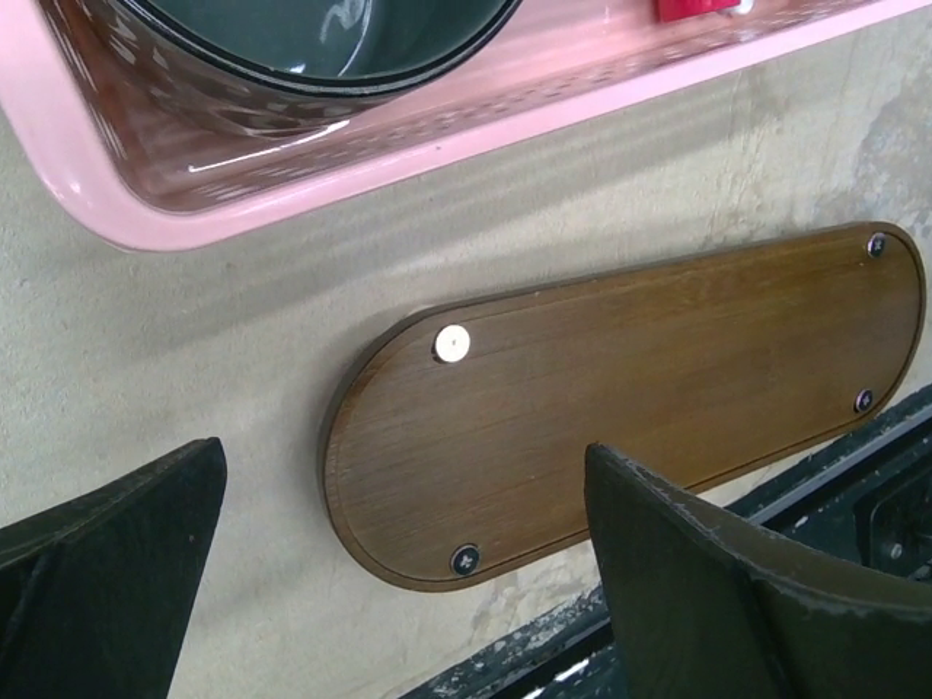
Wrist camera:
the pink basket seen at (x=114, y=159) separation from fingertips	0.09 m
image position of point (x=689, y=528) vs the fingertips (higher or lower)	lower
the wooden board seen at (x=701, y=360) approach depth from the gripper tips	0.08 m
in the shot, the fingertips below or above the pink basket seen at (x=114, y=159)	below
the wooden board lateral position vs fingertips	right: 0.11 m
